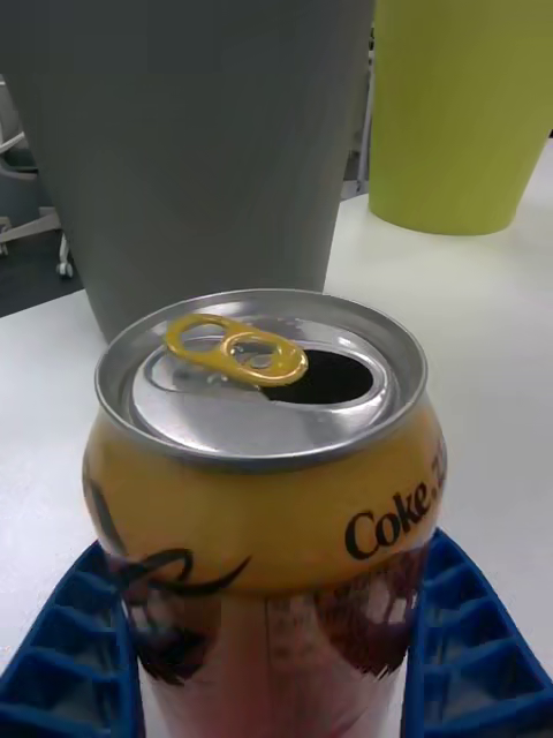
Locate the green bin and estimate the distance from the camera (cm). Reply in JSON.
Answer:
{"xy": [462, 115], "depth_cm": 38.9}

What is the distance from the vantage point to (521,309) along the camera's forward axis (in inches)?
13.75

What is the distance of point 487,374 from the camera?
286 mm

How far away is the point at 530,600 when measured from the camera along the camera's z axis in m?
0.17

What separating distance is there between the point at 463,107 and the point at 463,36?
0.168 feet

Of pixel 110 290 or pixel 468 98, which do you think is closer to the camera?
pixel 110 290

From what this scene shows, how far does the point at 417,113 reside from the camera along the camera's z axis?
1.320 ft

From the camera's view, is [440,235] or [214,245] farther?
[440,235]

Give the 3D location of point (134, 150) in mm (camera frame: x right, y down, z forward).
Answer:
(-60, -95, 193)

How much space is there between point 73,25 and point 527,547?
27.3 cm

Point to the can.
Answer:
(265, 462)

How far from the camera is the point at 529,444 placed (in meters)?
0.24

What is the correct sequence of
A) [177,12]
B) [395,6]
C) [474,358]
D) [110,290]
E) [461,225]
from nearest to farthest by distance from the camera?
[177,12] → [110,290] → [474,358] → [395,6] → [461,225]

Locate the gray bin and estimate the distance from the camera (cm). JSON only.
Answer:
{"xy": [195, 149], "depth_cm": 19.3}

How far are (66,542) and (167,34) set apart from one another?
0.667ft

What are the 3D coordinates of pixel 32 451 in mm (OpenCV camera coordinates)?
(-123, 40, 228)

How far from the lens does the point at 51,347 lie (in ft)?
0.97

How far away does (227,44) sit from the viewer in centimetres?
17.0

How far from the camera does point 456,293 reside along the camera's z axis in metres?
0.37

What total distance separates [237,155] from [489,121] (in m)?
0.30
